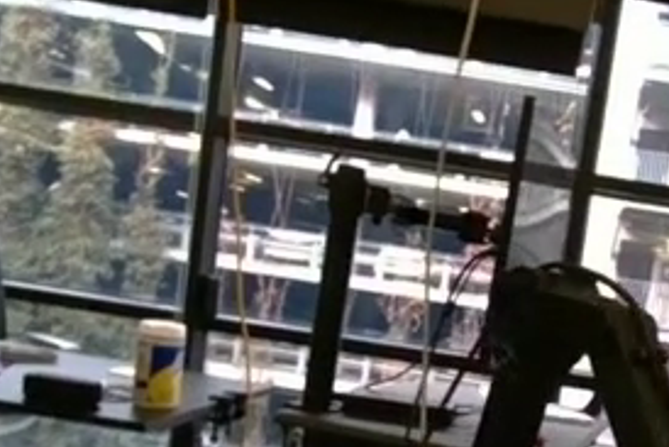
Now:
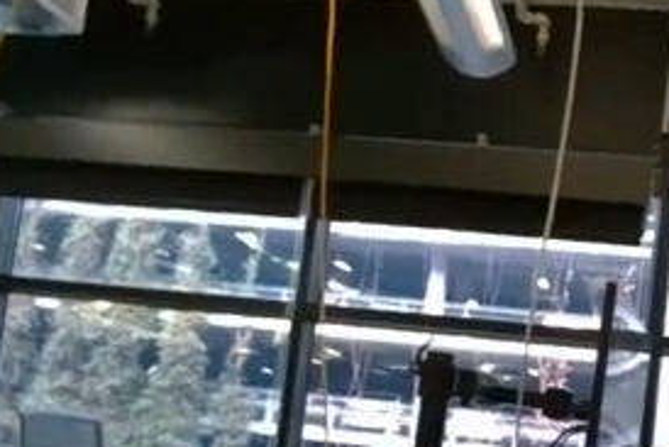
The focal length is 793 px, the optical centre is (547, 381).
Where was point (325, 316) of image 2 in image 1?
[238, 131]
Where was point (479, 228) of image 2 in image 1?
[409, 45]
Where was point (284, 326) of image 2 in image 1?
[196, 142]
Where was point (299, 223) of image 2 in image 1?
[207, 25]
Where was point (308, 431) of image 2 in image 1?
[227, 259]
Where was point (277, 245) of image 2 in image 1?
[187, 53]
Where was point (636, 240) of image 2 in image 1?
[571, 70]
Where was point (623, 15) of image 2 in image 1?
out of view
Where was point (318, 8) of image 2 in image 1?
out of view
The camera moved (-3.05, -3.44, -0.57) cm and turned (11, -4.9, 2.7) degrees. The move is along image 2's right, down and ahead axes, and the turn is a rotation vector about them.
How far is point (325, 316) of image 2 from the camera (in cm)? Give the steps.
Match in image 1: (238, 131)
Lens distortion: small
Without the rotation = (238, 131) rotated by (-11, 4.9, -2.7) degrees = (317, 307)
Shift in y = 307 − 316 = -9 px, too small to triangulate
Depth by eye ≈ 345.7 cm
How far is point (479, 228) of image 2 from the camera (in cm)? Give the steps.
Match in image 1: (409, 45)
Lens distortion: small
Without the rotation = (409, 45) rotated by (-11, 4.9, -2.7) degrees = (473, 220)
Shift in y = 220 − 228 = -8 px, too small to triangulate
Depth by eye ≈ 341.1 cm
